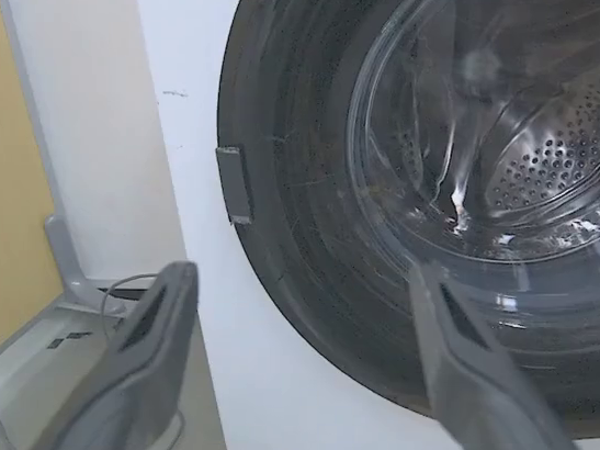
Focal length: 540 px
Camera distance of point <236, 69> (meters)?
The distance from the camera to point <236, 69> comes out to 0.396 metres.
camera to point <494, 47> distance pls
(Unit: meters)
Measured from the camera, point <494, 47> is 0.412 metres away.
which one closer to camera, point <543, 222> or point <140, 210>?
Comparing point <543, 222> and point <140, 210>, the smaller distance from the camera belongs to point <543, 222>.
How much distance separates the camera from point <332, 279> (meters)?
In this image, the depth of point <332, 279> is roughly 0.457 metres.
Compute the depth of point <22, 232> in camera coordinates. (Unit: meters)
Looking through the camera, point <22, 232> is about 1.043 metres away.
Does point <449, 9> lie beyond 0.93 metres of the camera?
no
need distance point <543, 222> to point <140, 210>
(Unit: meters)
A string stretched from point <543, 222> to point <140, 210> would measure 0.861 metres.
